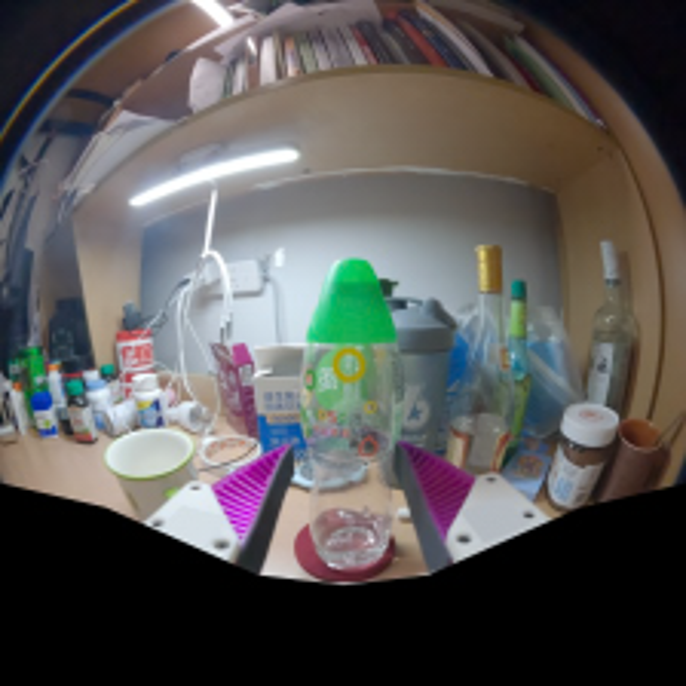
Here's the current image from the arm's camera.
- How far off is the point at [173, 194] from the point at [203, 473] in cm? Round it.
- 49 cm
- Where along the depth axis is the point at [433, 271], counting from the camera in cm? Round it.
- 52 cm
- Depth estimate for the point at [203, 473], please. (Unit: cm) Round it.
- 29 cm
